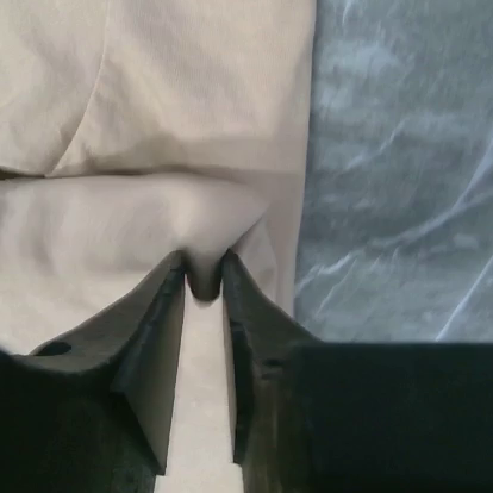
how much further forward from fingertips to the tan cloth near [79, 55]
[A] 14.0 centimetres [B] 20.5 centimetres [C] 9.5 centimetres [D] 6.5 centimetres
D
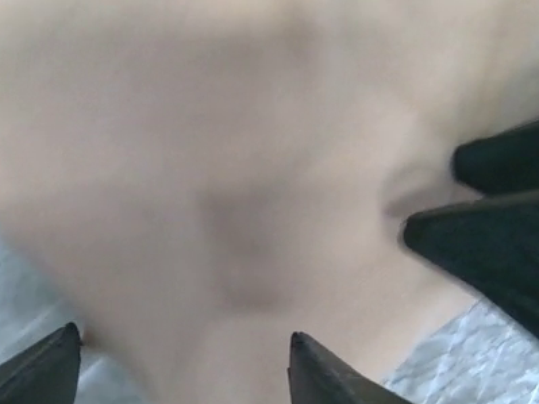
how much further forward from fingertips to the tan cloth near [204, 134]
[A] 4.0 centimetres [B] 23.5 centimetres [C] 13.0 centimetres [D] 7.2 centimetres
D
